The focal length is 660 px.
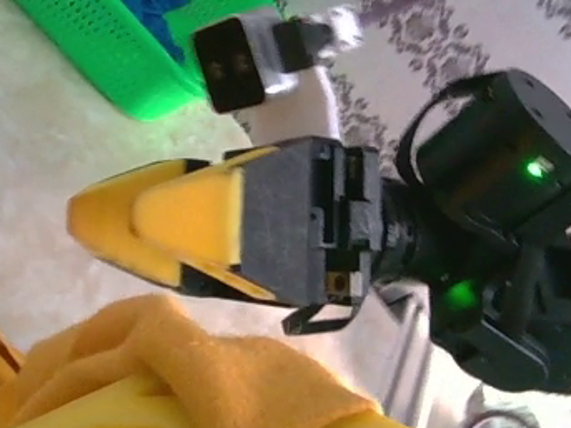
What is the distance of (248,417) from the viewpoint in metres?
0.07

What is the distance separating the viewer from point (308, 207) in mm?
243

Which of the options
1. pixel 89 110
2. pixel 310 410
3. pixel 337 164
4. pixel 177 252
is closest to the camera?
pixel 310 410

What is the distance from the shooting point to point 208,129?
0.68m

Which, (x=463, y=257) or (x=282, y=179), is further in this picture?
(x=463, y=257)

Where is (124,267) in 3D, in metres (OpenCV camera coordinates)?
(-0.063, 0.021, 0.252)

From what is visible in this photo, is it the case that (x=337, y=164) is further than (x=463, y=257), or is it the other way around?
(x=463, y=257)

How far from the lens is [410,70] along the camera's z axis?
715 millimetres

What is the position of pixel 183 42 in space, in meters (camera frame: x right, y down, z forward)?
(-0.113, -0.192, 0.715)

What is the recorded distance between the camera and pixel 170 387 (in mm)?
81

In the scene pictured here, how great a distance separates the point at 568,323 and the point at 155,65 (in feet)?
1.15

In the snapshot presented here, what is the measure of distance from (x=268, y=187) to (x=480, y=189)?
0.394ft

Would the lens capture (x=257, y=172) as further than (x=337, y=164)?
No

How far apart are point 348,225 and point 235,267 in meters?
0.05

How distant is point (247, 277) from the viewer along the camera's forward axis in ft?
0.74

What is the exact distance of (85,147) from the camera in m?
0.54

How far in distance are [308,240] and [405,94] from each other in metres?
0.52

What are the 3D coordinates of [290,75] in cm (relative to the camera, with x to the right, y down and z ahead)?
(0.2, -6.1, 28.7)

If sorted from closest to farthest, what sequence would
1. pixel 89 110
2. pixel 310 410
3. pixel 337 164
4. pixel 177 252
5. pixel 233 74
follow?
pixel 310 410 < pixel 177 252 < pixel 337 164 < pixel 233 74 < pixel 89 110

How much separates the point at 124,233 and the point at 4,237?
241 millimetres

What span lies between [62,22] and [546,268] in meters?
0.42

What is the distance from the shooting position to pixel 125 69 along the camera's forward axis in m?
0.54

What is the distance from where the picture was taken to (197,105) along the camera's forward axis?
2.253 feet
